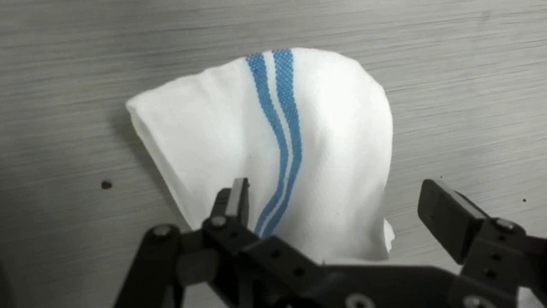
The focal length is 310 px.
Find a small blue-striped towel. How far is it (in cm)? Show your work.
Pixel: (276, 120)
Endpoints: (152, 156), (391, 154)
Span in the image = sqrt((391 - 152)^2 + (156 - 154)^2) = 239 px
Actual span: about 13.5 cm
Distance from the camera = focal length * actual span / span in the image = 310 * 13.5 / 239 = 17.5 cm
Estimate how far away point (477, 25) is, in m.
0.219
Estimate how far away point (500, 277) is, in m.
0.084
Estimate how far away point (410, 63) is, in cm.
21.6
